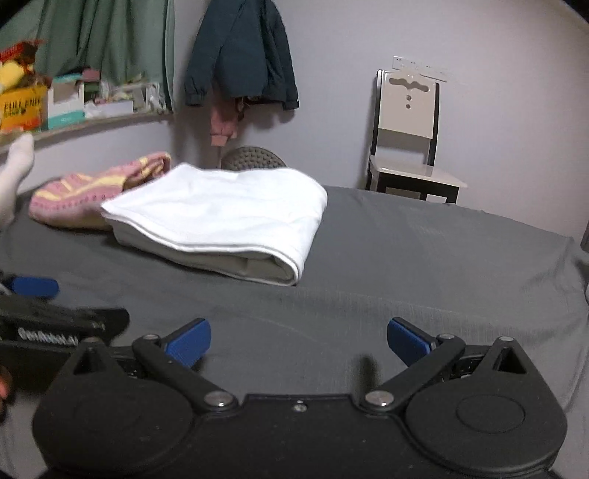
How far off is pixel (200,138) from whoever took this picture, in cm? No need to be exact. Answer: That's 138 centimetres.
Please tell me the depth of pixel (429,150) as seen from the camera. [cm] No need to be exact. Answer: It's roughly 131 centimetres from the lens.
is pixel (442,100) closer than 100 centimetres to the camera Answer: No
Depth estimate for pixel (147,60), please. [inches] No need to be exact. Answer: Maybe 34 inches.
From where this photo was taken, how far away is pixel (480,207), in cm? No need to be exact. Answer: Maybe 146 centimetres.
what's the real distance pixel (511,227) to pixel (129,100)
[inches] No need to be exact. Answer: The distance is about 53 inches.
